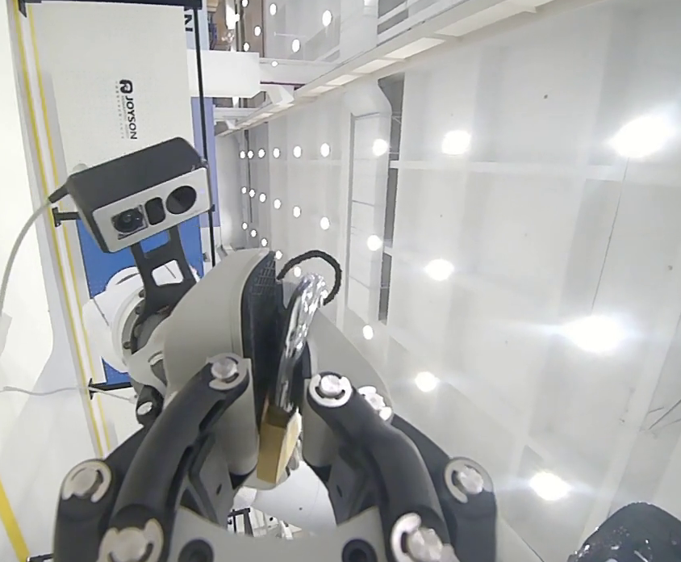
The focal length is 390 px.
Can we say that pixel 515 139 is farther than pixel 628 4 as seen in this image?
Yes

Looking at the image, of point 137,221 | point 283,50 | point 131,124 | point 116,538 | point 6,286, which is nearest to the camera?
point 116,538

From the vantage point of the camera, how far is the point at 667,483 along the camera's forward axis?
3.262 metres

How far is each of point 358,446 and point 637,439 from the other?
14.372 ft

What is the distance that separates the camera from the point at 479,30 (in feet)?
12.841

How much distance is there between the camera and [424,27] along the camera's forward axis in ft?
12.625

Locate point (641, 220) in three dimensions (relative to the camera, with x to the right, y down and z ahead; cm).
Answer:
(231.4, -46.0, 318.6)

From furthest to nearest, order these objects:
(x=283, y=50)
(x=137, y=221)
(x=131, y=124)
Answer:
(x=283, y=50)
(x=131, y=124)
(x=137, y=221)

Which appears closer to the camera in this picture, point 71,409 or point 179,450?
point 179,450

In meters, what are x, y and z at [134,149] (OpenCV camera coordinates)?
(-1.446, -0.932, 2.553)

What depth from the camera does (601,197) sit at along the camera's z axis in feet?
11.093

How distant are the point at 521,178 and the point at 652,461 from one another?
2.680m

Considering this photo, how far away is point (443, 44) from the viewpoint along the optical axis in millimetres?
4211

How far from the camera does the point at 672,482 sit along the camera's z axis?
10.599ft

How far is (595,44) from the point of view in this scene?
322.2cm

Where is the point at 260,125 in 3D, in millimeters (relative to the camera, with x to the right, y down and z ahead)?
(-1416, -2760, 6760)

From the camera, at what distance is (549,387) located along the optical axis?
3964mm

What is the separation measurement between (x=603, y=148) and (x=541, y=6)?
4.336 ft

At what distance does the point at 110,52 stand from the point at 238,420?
120.51 inches

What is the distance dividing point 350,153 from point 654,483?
4.990 meters

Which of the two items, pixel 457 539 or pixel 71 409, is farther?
pixel 71 409

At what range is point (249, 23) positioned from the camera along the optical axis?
6172mm

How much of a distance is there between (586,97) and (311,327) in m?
4.079
